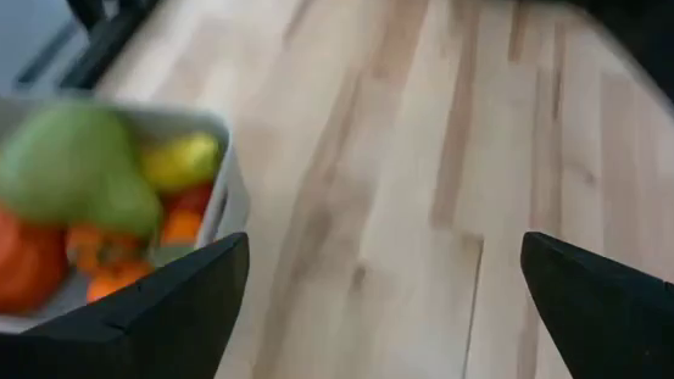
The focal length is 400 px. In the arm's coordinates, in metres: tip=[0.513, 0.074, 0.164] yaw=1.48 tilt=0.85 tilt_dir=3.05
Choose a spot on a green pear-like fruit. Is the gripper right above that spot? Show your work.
Green pear-like fruit: pixel (66, 179)
Spot straight below the gripper: (369, 333)
Gap right in the image ~ -0.169 m
Gap up in the image ~ 0.067 m
Image right, in the arm's axes = (cos(yaw), sin(yaw)) = (cos(1.48), sin(1.48)) = (0.091, 0.996)
Image up, in the arm's axes = (-sin(yaw), cos(yaw)) = (-0.996, 0.091)
Move = gap right * image right + gap up * image up = -0.169 * (0.091, 0.996) + 0.067 * (-0.996, 0.091) = (-0.082, -0.162) m
New position = tip + move = (0.513, 0.074) + (-0.082, -0.162) = (0.431, -0.088) m
Distance to move = sqrt((-0.082)**2 + (-0.162)**2) = 0.182 m
Lined up (within 0.02 m)? 0.182 >= 0.02, so no
